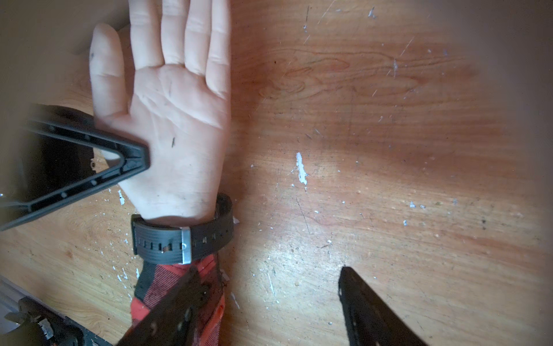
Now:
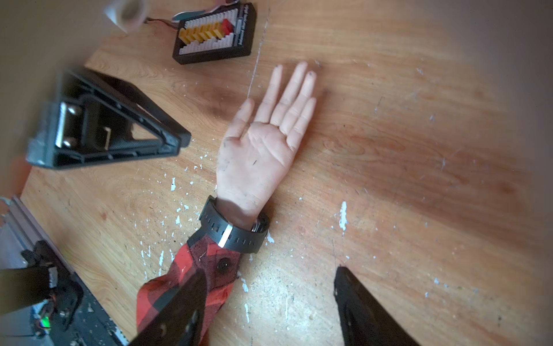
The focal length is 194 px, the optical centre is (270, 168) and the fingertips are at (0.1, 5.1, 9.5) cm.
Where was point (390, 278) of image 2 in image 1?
[364, 219]
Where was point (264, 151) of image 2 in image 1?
[179, 117]
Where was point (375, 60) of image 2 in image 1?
out of view
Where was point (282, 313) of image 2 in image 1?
[267, 289]
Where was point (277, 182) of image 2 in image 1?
[222, 155]
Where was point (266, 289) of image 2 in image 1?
[246, 271]
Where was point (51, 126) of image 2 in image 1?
out of view
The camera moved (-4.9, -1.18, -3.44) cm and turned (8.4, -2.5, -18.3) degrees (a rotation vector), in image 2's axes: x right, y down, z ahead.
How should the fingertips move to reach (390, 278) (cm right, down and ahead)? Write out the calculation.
Same point in image 1: (364, 219)
Lens distortion: small
With the camera's turn undone = (364, 219) rotated by (-8.4, 2.5, 18.3) degrees = (353, 283)
Shift in x = 353 - 390 = -37 px
Pixels from centre = 353 - 270 = 83 px
Depth = (focal length · move right - pixels from centre · move ahead) / shift = (194 · (-4.9) - 83 · (-3.44)) / (-37) = (-950.6 - (-285.52)) / (-37) = -665.08 / (-37) = 18.0 cm
Right of the camera ≈ 11.1 cm
Down from the camera ≈ 9.5 cm
From the fingertips = (right, down, depth) - fingertips = (11.1, 9.5, 18.0) - (0.1, 5.1, 9.5) = (11.0, 4.4, 8.5) cm
If I closed now, would that point be between the fingertips? no
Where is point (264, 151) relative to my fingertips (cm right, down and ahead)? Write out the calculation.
Same point in image 1: (179, 117)
Lens distortion: small
With the camera's turn undone = (179, 117) rotated by (-8.4, 2.5, 18.3) degrees = (207, 124)
Shift in x = 207 - 264 = -57 px
Pixels from centre = 207 - 270 = -63 px
Depth = (focal length · move right - pixels from centre · move ahead) / shift = (194 · (-4.9) - (-63) · (-3.44)) / (-57) = (-950.6 - 216.72) / (-57) = -1167.32 / (-57) = 20.5 cm
Right of the camera = (x - centre x) · depth / focal length = (264 - 270) · 20.5 / 194 = -0.6 cm
Down from the camera = (y - centre y) · depth / focal length = (151 - 168) · 20.5 / 194 = -1.8 cm
From the fingertips = (right, down, depth) - fingertips = (-0.6, -1.8, 20.5) - (0.1, 5.1, 9.5) = (-0.7, -6.9, 11.0) cm
If I closed now, would that point be between the fingertips? no
